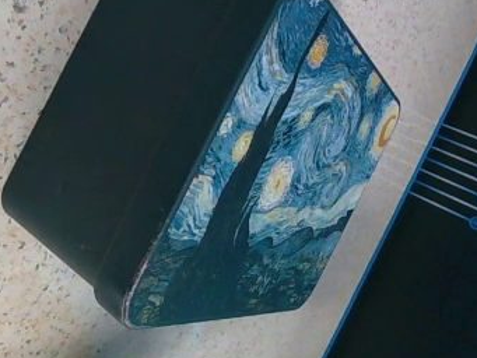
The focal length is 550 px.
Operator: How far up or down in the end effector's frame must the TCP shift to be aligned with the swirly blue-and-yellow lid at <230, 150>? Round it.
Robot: 2 cm down
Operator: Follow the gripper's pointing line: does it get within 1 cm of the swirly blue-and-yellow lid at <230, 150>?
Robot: no
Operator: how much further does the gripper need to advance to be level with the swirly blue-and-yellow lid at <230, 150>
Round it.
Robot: 9 cm
